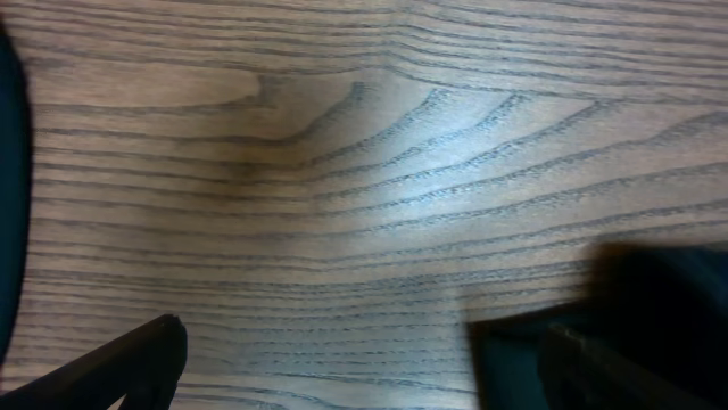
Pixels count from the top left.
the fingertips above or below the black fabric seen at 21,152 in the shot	below
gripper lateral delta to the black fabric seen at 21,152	5.0 in left
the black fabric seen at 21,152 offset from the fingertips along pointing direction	2.4 in
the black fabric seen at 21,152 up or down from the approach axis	up
